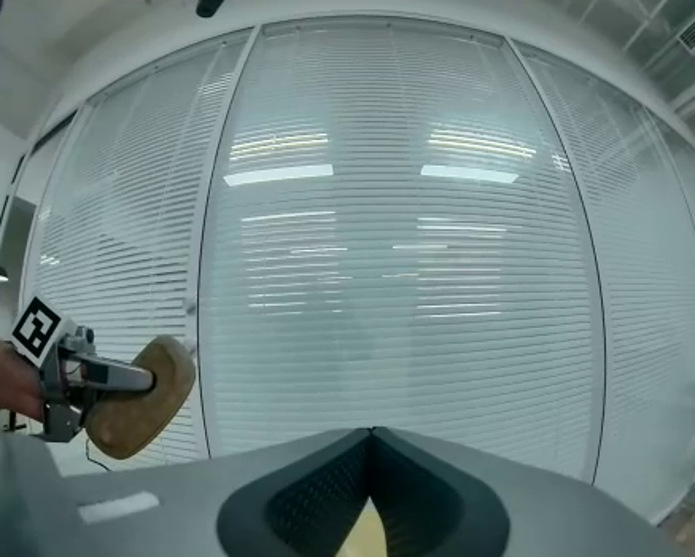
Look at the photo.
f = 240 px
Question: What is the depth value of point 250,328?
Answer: 51.9cm

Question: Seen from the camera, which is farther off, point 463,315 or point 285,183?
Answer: point 285,183

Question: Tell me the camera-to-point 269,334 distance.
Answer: 51.3cm

